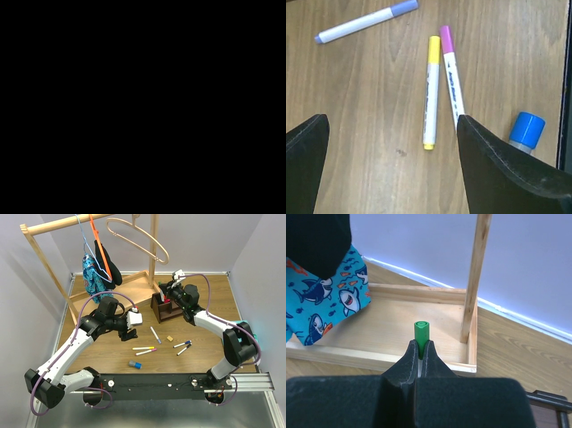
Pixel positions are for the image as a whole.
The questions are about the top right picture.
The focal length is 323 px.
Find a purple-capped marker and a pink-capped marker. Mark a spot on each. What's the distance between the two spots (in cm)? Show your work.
Purple-capped marker: pixel (366, 20), depth ≈ 36.4 cm
Pink-capped marker: pixel (451, 76), depth ≈ 34.4 cm
Offset in the image plane ≈ 11.2 cm
Depth offset = 36.4 - 34.4 = 2.0 cm
Straight-line distance = √(offset in the image plane² + depth offset²) = √(11.2² + 2.0²) = 11.4 cm
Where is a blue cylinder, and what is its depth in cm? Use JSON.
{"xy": [525, 130], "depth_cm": 31.5}
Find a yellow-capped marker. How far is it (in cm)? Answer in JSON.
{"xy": [431, 93], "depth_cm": 34.6}
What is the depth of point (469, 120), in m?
0.136
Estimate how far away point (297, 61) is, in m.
0.375
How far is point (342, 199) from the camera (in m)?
0.353
